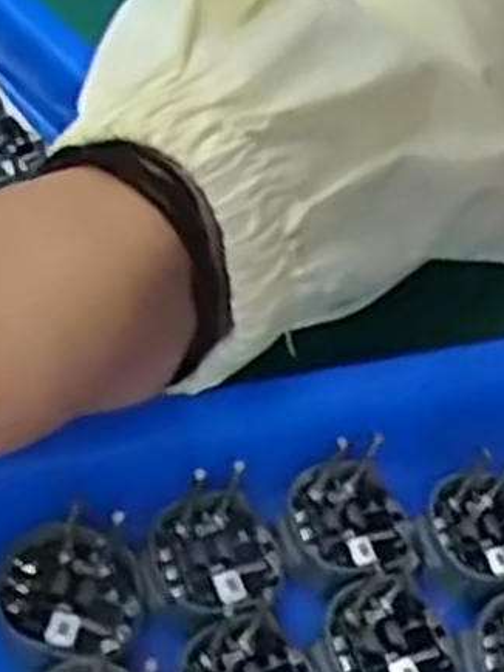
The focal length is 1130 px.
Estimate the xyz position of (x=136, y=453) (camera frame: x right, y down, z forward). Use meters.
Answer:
(-0.023, 0.023, 0.227)

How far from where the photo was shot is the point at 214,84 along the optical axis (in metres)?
0.22

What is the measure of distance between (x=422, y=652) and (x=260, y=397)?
0.194 feet

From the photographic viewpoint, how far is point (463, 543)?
242 mm

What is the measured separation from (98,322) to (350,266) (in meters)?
0.07

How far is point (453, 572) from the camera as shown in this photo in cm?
23.7

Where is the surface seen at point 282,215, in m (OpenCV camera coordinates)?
(0.006, -0.024, 0.219)

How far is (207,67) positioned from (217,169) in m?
0.03

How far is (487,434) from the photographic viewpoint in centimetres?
26.2

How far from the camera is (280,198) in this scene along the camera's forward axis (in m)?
0.22

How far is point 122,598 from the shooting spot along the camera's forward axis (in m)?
0.22

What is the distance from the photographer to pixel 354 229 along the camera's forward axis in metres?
0.24

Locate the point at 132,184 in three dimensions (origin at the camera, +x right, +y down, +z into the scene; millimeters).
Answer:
(-21, -27, 198)

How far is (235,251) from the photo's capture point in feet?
0.68

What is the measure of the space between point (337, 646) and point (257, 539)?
26mm

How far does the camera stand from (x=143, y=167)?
7.92 inches
